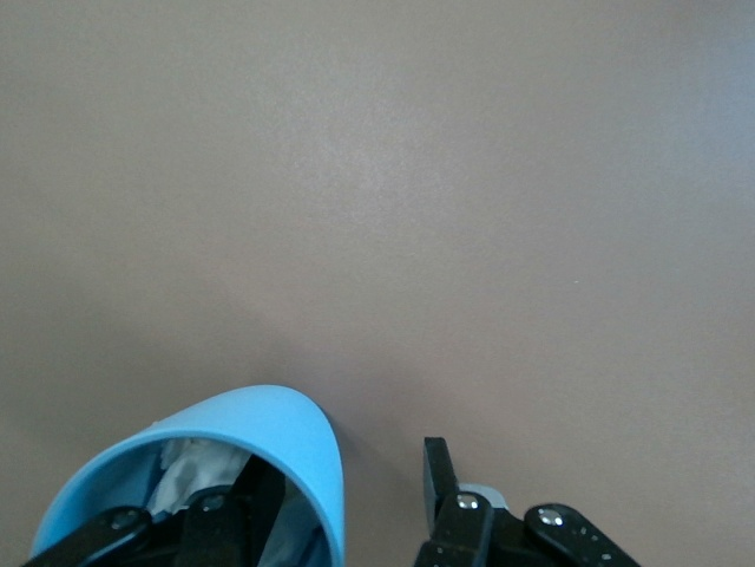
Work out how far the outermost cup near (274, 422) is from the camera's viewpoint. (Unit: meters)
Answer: about 0.138 m
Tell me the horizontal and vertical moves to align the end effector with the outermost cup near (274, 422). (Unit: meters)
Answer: 0.022 m to the left / 0.024 m up
